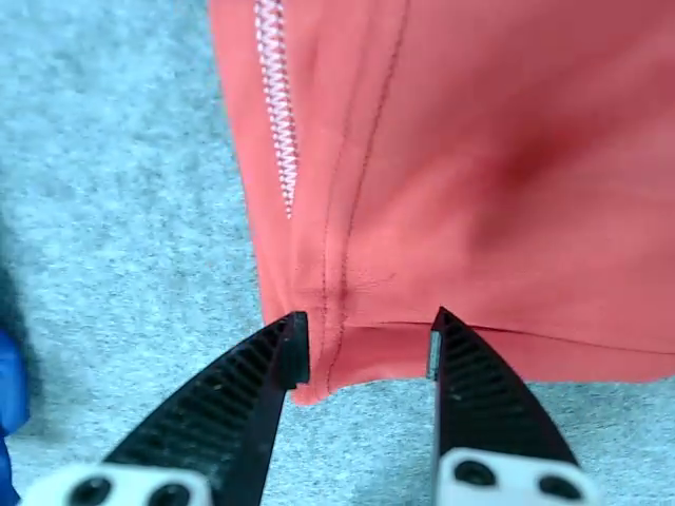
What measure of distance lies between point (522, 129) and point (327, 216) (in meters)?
0.058

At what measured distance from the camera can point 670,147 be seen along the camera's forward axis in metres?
0.132

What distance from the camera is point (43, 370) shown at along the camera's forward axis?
0.193m

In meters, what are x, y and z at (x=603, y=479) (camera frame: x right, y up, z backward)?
(0.152, -0.126, -0.261)

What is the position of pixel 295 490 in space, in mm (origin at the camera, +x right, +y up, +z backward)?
(-15, -127, -252)

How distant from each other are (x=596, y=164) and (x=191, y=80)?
0.370ft

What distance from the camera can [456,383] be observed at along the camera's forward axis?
9.8 cm

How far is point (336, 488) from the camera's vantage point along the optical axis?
0.826 feet

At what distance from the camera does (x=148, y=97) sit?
4.96 inches

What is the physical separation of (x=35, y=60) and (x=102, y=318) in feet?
0.301

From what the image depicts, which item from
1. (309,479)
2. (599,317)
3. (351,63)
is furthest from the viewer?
(309,479)

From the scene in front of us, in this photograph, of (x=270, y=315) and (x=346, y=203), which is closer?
(x=346, y=203)

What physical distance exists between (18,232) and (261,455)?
110 mm

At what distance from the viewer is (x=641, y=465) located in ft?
0.831

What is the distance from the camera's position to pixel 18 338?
0.182m

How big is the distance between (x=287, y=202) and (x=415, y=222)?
39 millimetres

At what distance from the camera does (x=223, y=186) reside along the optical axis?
0.143 m

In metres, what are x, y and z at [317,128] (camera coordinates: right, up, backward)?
(-0.002, 0.031, -0.124)

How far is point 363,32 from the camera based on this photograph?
11.2cm

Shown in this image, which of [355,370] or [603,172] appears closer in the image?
[603,172]

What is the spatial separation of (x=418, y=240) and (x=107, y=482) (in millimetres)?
104

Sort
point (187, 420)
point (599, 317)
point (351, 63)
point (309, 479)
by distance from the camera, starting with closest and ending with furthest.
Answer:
point (187, 420) → point (351, 63) → point (599, 317) → point (309, 479)
